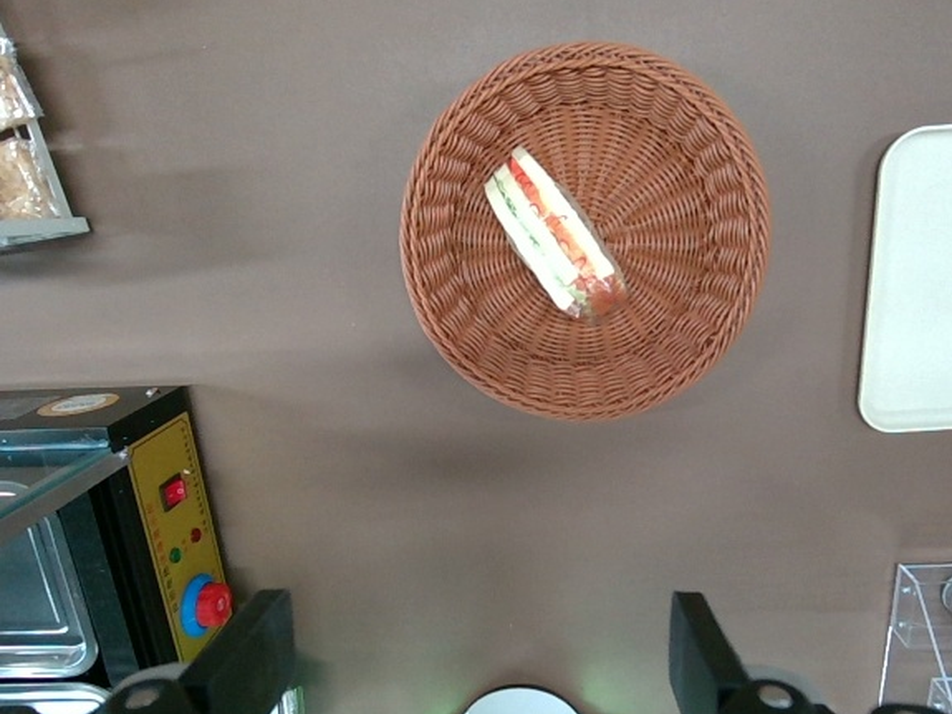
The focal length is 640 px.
> need width of the sandwich
About 5.3 cm.
> need width of the basket
About 29.1 cm.
> What is the Euclidean distance between the basket at pixel (480, 338) and the sandwich at pixel (555, 236)?
About 13.8 cm.
> How far away does the basket sit from the point where this was shot?
About 56.8 cm.
